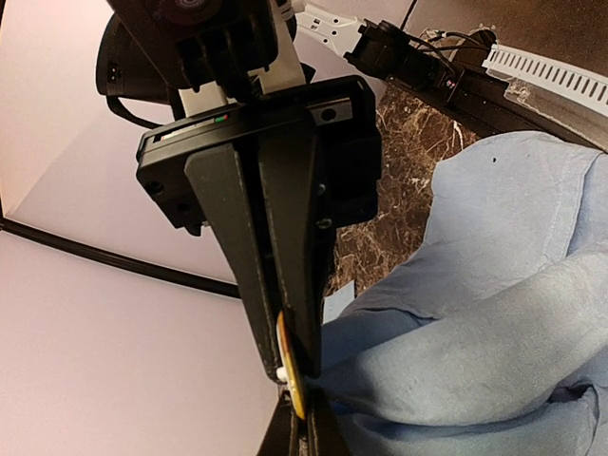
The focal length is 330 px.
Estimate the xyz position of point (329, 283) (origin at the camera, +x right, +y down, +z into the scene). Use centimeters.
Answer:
(6.7, 10.9, 64.9)

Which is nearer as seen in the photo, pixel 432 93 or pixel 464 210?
pixel 464 210

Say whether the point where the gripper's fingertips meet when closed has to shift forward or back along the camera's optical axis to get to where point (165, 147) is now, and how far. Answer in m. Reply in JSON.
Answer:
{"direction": "forward", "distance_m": 0.023}

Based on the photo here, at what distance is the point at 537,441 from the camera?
0.083m

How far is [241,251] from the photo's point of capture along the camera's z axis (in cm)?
9.6

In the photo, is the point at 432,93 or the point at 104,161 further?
the point at 104,161

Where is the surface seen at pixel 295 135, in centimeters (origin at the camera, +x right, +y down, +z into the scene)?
(0.0, -3.1, 10.3)

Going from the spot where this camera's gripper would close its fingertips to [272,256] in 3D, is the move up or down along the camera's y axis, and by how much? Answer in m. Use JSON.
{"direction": "up", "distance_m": 0.045}

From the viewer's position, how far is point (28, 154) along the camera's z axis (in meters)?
0.665

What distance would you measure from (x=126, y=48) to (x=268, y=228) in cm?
12.9

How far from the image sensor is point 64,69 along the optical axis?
0.566 metres

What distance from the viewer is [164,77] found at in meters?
0.085

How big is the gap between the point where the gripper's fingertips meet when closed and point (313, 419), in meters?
0.021

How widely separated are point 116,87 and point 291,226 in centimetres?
14.0

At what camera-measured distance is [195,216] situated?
0.141 m

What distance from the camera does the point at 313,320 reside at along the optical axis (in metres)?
0.091

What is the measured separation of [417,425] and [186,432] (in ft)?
2.295

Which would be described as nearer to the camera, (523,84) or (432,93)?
(523,84)

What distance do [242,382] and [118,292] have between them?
43.2 centimetres

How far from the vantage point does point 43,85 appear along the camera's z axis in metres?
0.574

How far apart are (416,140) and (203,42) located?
473 mm

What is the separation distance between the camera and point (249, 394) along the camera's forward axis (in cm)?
74.6

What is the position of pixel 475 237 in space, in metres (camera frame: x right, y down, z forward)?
(0.191, 0.009, 0.311)

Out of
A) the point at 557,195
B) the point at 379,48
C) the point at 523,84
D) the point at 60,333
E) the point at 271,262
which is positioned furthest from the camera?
the point at 60,333

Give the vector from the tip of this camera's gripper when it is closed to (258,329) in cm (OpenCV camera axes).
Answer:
(-1.3, -2.5, -0.1)

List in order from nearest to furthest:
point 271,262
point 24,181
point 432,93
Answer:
point 271,262 → point 432,93 → point 24,181

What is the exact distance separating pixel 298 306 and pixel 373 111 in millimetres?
81
